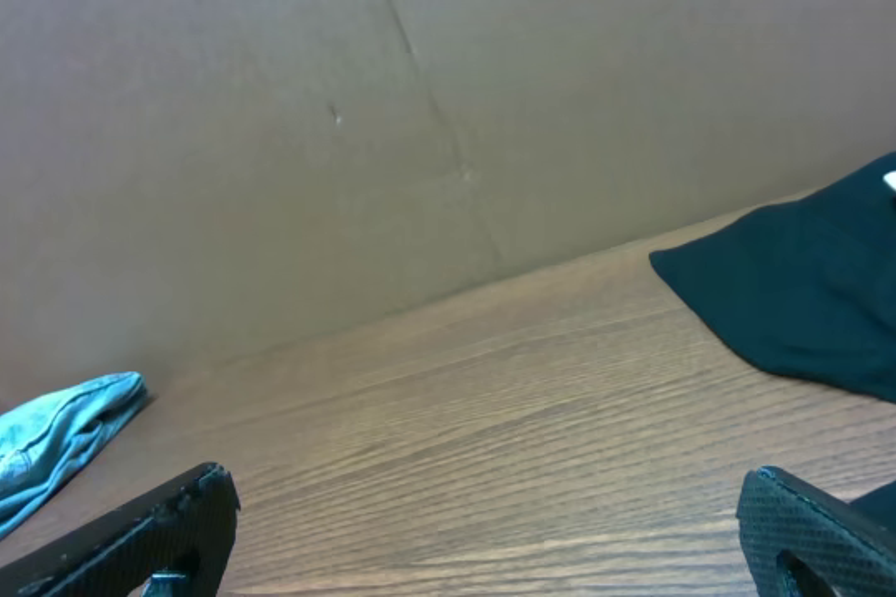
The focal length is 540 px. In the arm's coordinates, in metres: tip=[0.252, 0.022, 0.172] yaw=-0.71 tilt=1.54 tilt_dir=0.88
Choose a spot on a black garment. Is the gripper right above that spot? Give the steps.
Black garment: pixel (838, 315)
Where the gripper would land: below the image
Offset right in the image ≈ 0.189 m
Offset up in the image ≈ 0.257 m
Image right, in the arm's axes = (cos(yaw), sin(yaw)) = (cos(-0.71), sin(-0.71)) = (0.758, -0.652)
Image up, in the arm's axes = (-sin(yaw), cos(yaw)) = (0.652, 0.758)
Move = offset right × image right + offset up × image up = 0.189 × (0.758, -0.652) + 0.257 × (0.652, 0.758) = (0.311, 0.072) m
Target = tip + move = (0.252, 0.022) + (0.311, 0.072) = (0.563, 0.094) m
Length of the move = √(0.311² + 0.072²) = 0.319 m
Lined up (within 0.02 m)? 0.319 ≥ 0.02, so no
